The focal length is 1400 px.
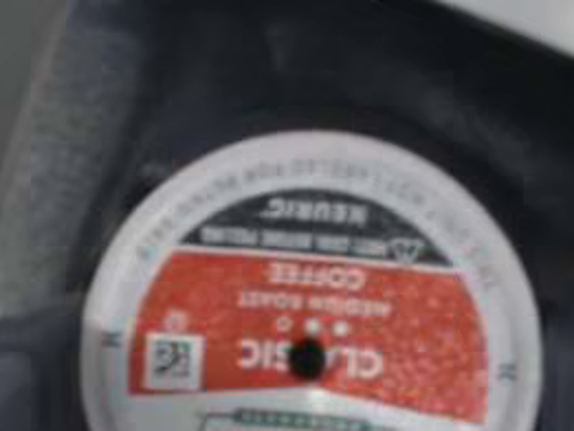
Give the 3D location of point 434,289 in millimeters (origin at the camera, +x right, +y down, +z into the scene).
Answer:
(12, 6, 116)

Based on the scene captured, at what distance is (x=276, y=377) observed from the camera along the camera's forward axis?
11.7cm

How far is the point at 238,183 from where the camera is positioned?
11.8cm

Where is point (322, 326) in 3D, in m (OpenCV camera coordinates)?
(0.003, 0.009, 0.117)

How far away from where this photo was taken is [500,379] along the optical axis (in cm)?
11.6

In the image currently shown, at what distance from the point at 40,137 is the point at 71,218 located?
0.011 metres

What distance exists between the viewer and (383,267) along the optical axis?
4.60 inches

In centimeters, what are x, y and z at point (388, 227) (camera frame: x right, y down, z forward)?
(0.8, 0.1, 11.7)

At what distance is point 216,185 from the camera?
11.8cm

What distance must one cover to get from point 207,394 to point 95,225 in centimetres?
5.9

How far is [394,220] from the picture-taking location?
11.7cm

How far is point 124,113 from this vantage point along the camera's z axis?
0.175 metres

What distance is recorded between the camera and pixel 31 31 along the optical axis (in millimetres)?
260

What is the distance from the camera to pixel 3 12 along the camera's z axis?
0.858 feet
